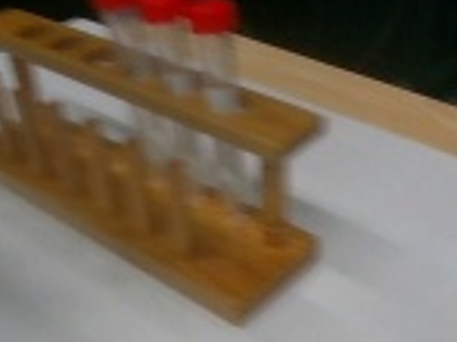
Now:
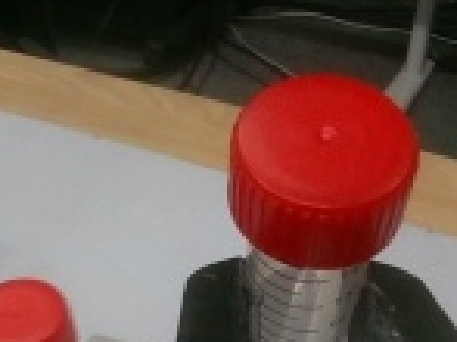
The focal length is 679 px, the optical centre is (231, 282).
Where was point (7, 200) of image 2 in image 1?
[393, 206]
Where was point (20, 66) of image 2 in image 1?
[370, 90]
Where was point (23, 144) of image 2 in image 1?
[398, 159]
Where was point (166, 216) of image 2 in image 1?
out of view
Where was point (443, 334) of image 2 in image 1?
on the gripper
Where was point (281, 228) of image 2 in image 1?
on the gripper
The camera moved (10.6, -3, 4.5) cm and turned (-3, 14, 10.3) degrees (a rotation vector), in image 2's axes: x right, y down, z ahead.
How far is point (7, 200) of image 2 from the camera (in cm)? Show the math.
Match in image 1: (393, 206)
Lens distortion: small
Corrected for the turn = (393, 206) rotated by (3, -14, -10.3) degrees = (207, 160)
Disparity in x = 207 − 7 = 200 px
Pixels from centre = 207 − 231 = -24 px
Depth = (focal length × move right − pixels from centre × move ahead) ÷ disparity = (679 × 10.6 − (-24) × 4.5) ÷ 200 = (7197.4 − (-108)) ÷ 200 = 7305.4 ÷ 200 = 36.5 cm
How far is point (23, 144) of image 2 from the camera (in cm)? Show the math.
Match in image 1: (398, 159)
Lens distortion: small
Corrected for the turn = (398, 159) rotated by (3, -14, -10.3) degrees = (203, 113)
Disparity in x = 203 − 23 = 180 px
Pixels from centre = 203 − 231 = -28 px
Depth = (focal length × move right − pixels from centre × move ahead) ÷ disparity = (679 × 10.6 − (-28) × 4.5) ÷ 180 = (7197.4 − (-126)) ÷ 180 = 7323.4 ÷ 180 = 40.7 cm
